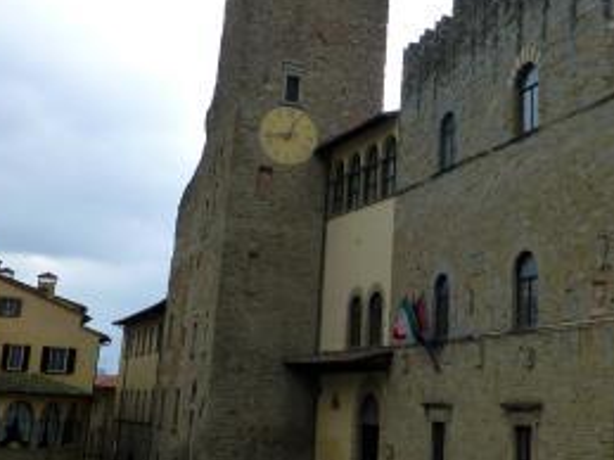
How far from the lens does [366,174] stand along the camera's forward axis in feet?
107

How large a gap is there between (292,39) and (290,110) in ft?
8.34

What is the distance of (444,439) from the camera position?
1002 inches

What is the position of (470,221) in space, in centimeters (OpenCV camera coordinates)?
(405, -20, 2521)

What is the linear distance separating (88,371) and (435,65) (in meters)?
26.7

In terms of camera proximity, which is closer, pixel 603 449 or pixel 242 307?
pixel 603 449

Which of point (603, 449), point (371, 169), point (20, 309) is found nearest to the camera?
point (603, 449)

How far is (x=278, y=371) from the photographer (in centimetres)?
3369

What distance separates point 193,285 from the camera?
38206mm

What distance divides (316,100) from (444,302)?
38.5ft

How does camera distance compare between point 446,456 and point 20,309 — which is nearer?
point 446,456

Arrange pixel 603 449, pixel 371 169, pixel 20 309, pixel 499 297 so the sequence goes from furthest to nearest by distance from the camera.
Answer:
pixel 20 309 > pixel 371 169 > pixel 499 297 > pixel 603 449

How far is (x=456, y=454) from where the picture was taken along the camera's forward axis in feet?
80.6

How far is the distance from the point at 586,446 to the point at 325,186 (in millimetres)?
17431

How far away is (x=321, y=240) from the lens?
34.9m

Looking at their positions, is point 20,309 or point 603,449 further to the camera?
point 20,309

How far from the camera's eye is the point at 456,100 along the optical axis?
26.7 m

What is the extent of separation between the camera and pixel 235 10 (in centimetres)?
3778

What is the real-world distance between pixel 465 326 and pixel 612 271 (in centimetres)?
602

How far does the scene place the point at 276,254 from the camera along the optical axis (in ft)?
112

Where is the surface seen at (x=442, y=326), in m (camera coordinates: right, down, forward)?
(3.45, 2.44, 26.21)

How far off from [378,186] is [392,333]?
540cm

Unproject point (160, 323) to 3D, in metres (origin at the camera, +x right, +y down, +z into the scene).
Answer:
(-6.66, 4.25, 49.40)
